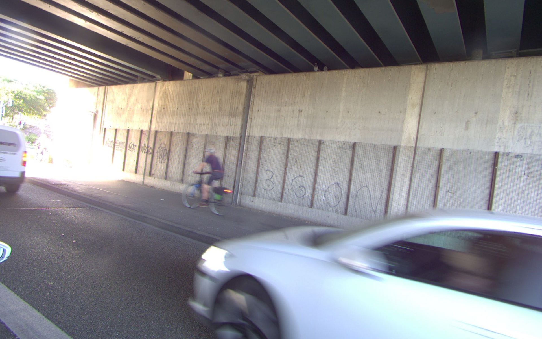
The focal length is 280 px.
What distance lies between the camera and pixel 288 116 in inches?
355

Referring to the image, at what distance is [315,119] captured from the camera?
8528mm

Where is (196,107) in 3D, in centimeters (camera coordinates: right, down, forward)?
(-304, -269, 1125)

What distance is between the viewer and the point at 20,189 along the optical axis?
780 cm

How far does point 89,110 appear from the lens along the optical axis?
1564 cm

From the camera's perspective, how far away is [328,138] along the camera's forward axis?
8.29 m

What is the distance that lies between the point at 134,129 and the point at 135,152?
1122 millimetres

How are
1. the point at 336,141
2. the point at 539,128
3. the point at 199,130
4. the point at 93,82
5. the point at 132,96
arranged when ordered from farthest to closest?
the point at 93,82 → the point at 132,96 → the point at 199,130 → the point at 336,141 → the point at 539,128

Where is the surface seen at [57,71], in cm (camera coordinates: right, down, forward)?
(-1181, -557, 1535)

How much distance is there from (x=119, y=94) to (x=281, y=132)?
9.88 meters

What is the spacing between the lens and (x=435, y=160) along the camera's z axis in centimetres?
683

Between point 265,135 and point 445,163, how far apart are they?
207 inches

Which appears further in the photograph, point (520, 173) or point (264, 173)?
point (264, 173)

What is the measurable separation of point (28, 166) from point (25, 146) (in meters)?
0.52

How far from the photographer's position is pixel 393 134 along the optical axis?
738 cm

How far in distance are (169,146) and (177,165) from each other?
0.91 m

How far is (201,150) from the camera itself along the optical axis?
11.0 metres

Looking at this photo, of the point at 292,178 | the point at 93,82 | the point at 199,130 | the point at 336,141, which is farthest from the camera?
the point at 93,82

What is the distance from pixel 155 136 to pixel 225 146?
415 centimetres

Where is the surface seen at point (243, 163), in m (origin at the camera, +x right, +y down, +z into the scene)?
(-1.01, -0.45, 9.89)

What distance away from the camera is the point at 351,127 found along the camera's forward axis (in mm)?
7953

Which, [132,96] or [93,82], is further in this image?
[93,82]

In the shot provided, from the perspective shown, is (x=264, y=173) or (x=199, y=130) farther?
(x=199, y=130)
